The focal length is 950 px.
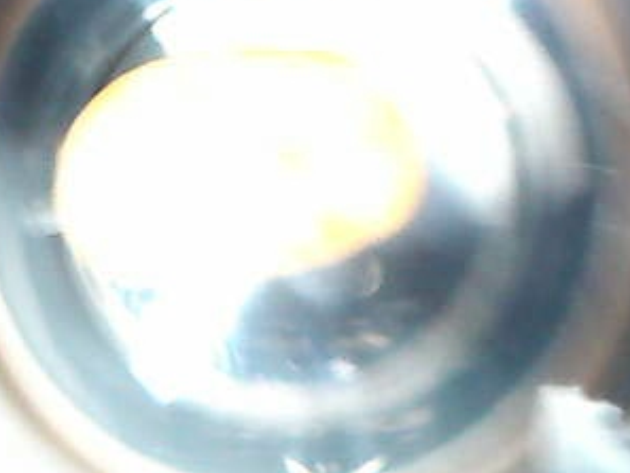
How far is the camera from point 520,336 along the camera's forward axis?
0.903 feet

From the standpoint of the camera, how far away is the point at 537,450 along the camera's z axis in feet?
0.831

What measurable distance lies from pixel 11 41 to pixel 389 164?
0.361ft

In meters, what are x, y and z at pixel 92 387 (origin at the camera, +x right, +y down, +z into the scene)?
(-0.065, 0.044, 0.274)

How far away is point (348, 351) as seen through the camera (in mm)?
278

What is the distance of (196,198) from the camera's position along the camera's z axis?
0.236m

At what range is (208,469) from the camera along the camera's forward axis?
267mm

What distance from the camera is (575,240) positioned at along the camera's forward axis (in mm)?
275

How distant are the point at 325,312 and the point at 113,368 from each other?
6.4cm

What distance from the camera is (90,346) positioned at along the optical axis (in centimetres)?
27.5

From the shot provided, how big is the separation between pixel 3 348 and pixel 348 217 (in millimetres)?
111

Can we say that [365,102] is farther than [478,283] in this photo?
No

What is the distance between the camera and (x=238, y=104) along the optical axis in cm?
23.7

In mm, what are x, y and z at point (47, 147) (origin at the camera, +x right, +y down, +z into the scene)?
(-79, -26, 279)

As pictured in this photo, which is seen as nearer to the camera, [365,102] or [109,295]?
[365,102]

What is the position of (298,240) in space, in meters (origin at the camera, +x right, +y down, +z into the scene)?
(-0.004, 0.001, 0.235)

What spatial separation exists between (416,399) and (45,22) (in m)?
0.153

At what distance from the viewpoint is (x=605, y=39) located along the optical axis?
0.267 meters

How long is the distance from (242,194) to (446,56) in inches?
3.23

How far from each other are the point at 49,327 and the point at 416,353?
0.107 m

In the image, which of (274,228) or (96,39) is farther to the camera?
(96,39)
